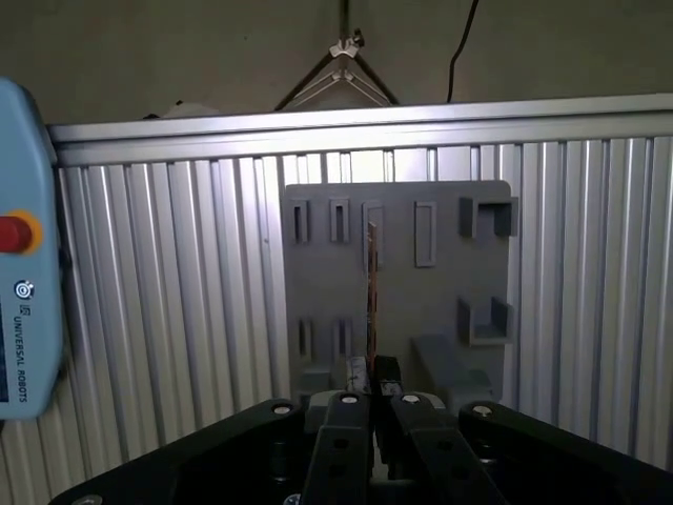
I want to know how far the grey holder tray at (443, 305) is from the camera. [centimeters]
38.8
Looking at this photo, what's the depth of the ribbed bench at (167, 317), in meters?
0.399
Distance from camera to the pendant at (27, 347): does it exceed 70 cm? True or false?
False
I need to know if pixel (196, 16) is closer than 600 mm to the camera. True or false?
False
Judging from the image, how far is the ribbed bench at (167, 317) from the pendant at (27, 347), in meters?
0.117
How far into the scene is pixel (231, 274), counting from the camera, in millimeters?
391
